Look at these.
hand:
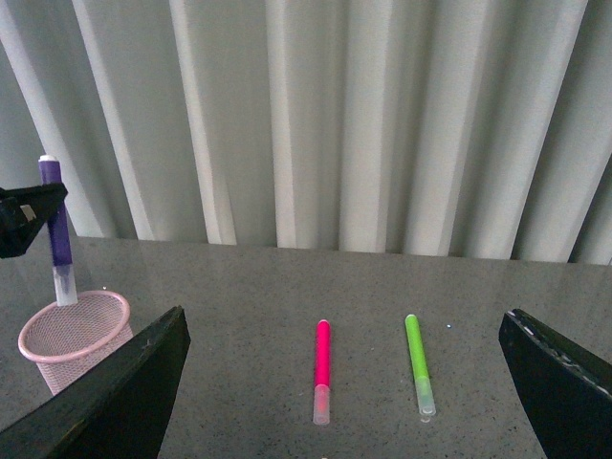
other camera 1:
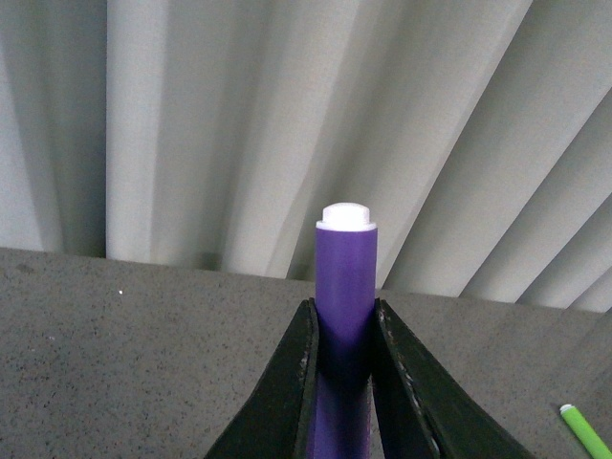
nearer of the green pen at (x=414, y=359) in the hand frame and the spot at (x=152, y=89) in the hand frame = green pen at (x=414, y=359) in the hand frame
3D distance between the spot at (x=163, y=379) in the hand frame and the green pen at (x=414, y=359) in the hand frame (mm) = 381
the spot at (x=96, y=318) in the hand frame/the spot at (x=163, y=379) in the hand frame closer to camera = spot at (x=163, y=379) in the hand frame
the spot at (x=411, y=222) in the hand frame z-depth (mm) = 632
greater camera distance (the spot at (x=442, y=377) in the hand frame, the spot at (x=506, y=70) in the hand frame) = spot at (x=506, y=70) in the hand frame
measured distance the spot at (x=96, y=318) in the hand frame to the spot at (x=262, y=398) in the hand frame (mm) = 190
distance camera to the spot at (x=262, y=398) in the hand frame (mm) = 389
